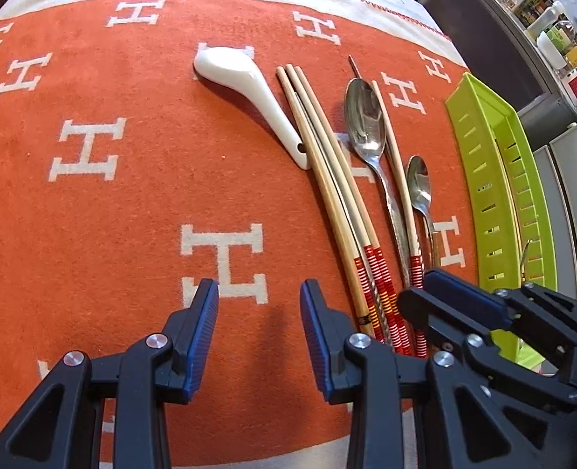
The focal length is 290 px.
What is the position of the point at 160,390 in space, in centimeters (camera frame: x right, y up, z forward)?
(-3.5, -4.5, 6.7)

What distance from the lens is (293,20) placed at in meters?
0.224

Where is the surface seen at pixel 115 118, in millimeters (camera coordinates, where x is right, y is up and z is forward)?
(-110, 73, 149)

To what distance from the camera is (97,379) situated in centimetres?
6.3

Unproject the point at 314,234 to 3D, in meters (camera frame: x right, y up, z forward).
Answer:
(0.016, 0.000, 0.175)

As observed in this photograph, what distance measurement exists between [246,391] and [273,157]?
0.142 meters

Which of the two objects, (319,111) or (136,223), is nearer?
(136,223)

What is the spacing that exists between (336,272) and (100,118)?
0.596 ft

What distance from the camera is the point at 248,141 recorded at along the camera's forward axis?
0.176 meters

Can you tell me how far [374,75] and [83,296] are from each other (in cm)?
29.3

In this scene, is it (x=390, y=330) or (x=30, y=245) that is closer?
(x=30, y=245)

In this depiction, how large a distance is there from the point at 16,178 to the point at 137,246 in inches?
3.96

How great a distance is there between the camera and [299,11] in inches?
9.19

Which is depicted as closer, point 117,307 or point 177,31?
point 117,307

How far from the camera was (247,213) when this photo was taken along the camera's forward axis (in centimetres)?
16.4

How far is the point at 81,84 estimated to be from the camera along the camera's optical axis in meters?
0.144

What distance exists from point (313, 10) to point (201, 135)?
21.4cm

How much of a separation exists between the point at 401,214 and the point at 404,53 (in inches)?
8.69

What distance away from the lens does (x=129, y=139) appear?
150mm

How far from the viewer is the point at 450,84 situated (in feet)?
0.965

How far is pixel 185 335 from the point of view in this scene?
0.083 meters
